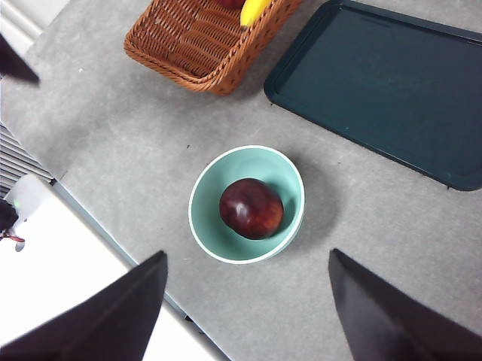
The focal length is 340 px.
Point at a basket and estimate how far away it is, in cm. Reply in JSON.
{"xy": [191, 40], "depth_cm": 50.4}
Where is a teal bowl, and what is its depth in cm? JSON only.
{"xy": [263, 163], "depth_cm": 35.9}
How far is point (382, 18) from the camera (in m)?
0.404
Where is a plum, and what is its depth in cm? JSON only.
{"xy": [250, 206], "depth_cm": 32.1}
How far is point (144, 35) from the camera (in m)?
0.489
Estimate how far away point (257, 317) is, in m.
0.335
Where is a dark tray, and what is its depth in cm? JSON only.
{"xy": [390, 80], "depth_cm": 37.2}
